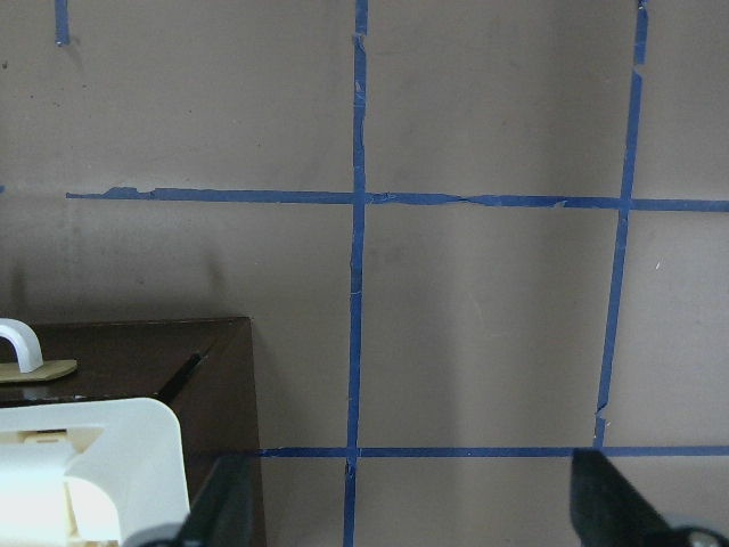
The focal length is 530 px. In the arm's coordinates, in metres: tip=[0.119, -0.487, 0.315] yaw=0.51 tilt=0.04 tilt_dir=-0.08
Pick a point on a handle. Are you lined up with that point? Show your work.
Handle: pixel (26, 344)
Going straight down, the gripper lands at: (369, 297)
Gap right in the image ≈ -0.230 m
Gap up in the image ≈ -0.007 m
Image right, in the arm's axes = (cos(yaw), sin(yaw)) = (cos(0.51), sin(0.51)) = (0.873, 0.488)
Image up, in the arm's axes = (-sin(yaw), cos(yaw)) = (-0.488, 0.873)
Move = gap right * image right + gap up * image up = -0.230 * (0.873, 0.488) + (-0.007) * (-0.488, 0.873) = (-0.197, -0.118) m
Target = tip + move = (0.119, -0.487) + (-0.197, -0.118) = (-0.078, -0.605) m
Length of the move = sqrt((-0.197)^2 + (-0.118)^2) = 0.230 m
Lined up (within 0.02 m)? 0.230 >= 0.02, so no
